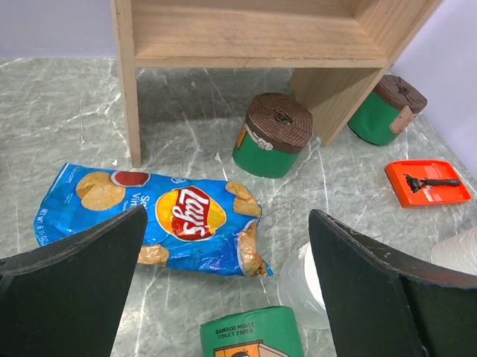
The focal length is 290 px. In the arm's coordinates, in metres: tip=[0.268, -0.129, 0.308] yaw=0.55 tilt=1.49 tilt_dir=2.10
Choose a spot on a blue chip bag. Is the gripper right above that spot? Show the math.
Blue chip bag: at (201, 230)
Going straight down, the gripper lands at: (178, 317)
Gap right in the image: about 0.012 m
Gap up in the image: about 0.092 m
Image right, in the arm's axes = (cos(yaw), sin(yaw)) = (cos(0.55), sin(0.55)) = (0.853, 0.523)
Image up, in the arm's axes = (-sin(yaw), cos(yaw)) = (-0.523, 0.853)
Move = gap right * image right + gap up * image up = 0.012 * (0.853, 0.523) + 0.092 * (-0.523, 0.853) = (-0.038, 0.085) m
New position = tip + move = (0.268, -0.129) + (-0.038, 0.085) = (0.230, -0.044) m
Length of the move = sqrt((-0.038)^2 + 0.085^2) = 0.093 m
Lined up (within 0.02 m)? 0.093 >= 0.02, so no
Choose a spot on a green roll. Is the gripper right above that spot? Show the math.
Green roll: at (262, 332)
Going straight down, the gripper lands at: (178, 317)
Gap right in the image: about 0.081 m
Gap up in the image: about -0.029 m
Image right, in the arm's axes = (cos(yaw), sin(yaw)) = (cos(0.55), sin(0.55)) = (0.853, 0.523)
Image up, in the arm's axes = (-sin(yaw), cos(yaw)) = (-0.523, 0.853)
Move = gap right * image right + gap up * image up = 0.081 * (0.853, 0.523) + (-0.029) * (-0.523, 0.853) = (0.084, 0.018) m
New position = tip + move = (0.268, -0.129) + (0.084, 0.018) = (0.352, -0.111) m
Length of the move = sqrt(0.084^2 + 0.018^2) = 0.086 m
Lined up (within 0.02 m)? 0.086 >= 0.02, so no
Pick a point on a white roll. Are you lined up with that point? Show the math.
White roll: at (299, 289)
Going straight down, the gripper lands at: (178, 317)
Gap right in the image: about 0.142 m
Gap up in the image: about 0.027 m
Image right, in the arm's axes = (cos(yaw), sin(yaw)) = (cos(0.55), sin(0.55)) = (0.853, 0.523)
Image up, in the arm's axes = (-sin(yaw), cos(yaw)) = (-0.523, 0.853)
Move = gap right * image right + gap up * image up = 0.142 * (0.853, 0.523) + 0.027 * (-0.523, 0.853) = (0.107, 0.097) m
New position = tip + move = (0.268, -0.129) + (0.107, 0.097) = (0.375, -0.032) m
Length of the move = sqrt(0.107^2 + 0.097^2) = 0.144 m
Lined up (within 0.02 m)? 0.144 >= 0.02, so no
